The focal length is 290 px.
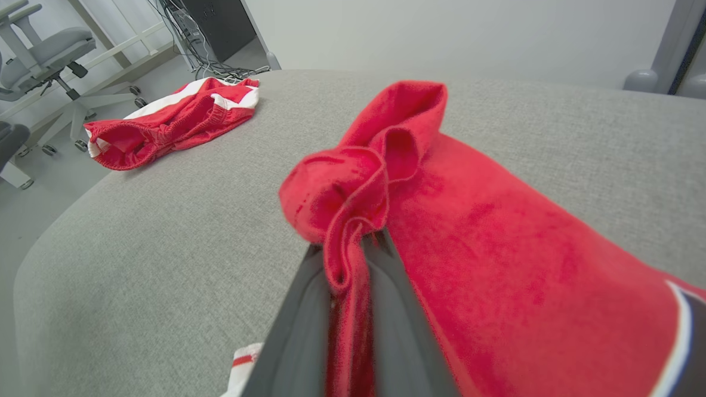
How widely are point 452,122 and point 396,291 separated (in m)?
0.222

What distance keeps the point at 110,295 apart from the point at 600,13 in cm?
68.3

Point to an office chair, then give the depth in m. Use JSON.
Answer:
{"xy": [40, 55], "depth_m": 1.527}

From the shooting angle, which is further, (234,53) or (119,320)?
(234,53)

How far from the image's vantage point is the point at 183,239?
247 mm

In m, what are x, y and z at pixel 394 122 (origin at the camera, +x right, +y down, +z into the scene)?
(0.016, -0.029, 0.111)

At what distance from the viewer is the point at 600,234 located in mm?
148

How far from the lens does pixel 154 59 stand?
248.3 centimetres

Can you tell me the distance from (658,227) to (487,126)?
13.0 centimetres

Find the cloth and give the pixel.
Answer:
[481, 234]

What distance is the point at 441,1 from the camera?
0.528m

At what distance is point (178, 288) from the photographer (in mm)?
214

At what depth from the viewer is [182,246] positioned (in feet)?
0.796

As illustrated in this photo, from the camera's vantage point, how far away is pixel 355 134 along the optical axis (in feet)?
0.354

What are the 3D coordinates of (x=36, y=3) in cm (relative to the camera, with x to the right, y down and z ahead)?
(-215.1, -132.2, 180.6)

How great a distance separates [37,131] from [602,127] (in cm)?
338.1

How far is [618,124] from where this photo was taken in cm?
20.7

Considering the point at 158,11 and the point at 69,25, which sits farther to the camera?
the point at 69,25

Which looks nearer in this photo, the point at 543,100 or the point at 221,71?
the point at 543,100
